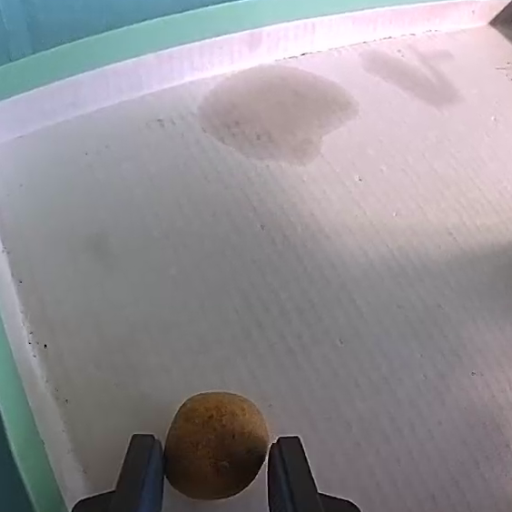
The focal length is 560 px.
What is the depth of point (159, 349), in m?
0.156
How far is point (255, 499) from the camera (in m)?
0.138
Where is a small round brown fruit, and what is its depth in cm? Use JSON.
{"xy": [217, 441], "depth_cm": 12.1}
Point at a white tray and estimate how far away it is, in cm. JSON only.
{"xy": [333, 208], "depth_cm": 17.9}
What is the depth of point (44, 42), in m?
0.217
